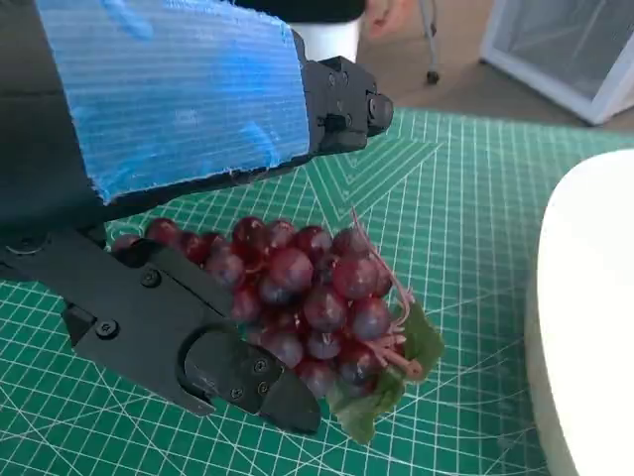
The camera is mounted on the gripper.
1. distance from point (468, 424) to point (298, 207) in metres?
0.16 metres
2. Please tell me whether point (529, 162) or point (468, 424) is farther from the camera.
Point (529, 162)
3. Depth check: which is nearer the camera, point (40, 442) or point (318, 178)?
Point (40, 442)
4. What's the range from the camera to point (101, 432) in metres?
0.17 metres
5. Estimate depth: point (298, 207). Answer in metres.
0.26 metres
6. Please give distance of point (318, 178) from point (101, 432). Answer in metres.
0.20 metres
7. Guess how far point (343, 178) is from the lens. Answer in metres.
0.28 metres
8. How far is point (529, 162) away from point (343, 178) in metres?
0.14 metres
